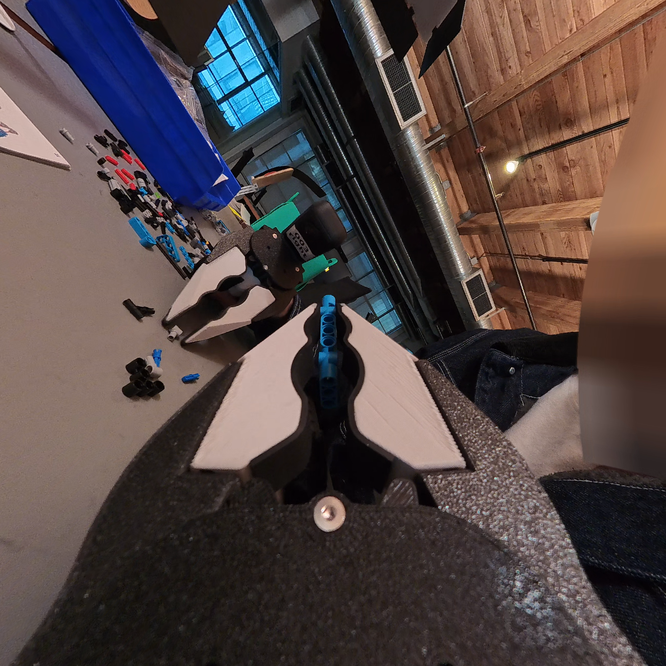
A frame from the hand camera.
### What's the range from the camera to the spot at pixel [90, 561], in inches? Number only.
1.9

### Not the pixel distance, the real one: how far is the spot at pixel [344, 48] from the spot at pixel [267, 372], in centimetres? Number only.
561.5

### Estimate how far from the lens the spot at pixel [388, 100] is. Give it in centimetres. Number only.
307.6

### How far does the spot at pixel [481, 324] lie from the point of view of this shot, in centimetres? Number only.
406.3

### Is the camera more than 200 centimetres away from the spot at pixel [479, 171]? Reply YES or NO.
YES

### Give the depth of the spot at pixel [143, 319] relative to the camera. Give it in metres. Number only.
0.215

